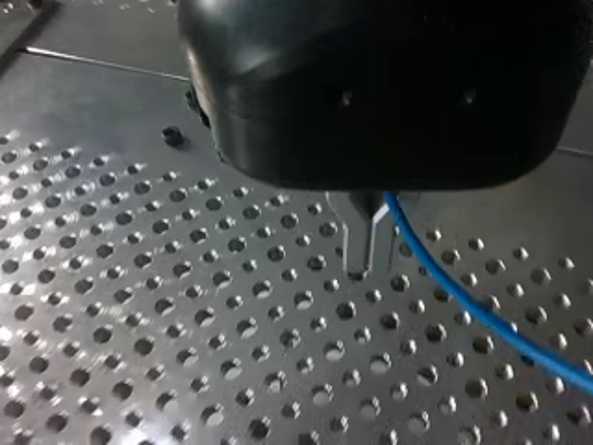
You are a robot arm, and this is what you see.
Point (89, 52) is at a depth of 36 centimeters.
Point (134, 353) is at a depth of 25 centimeters.
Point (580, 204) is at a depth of 27 centimeters.
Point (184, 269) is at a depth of 27 centimeters.
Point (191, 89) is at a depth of 33 centimeters.
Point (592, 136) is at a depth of 29 centimeters.
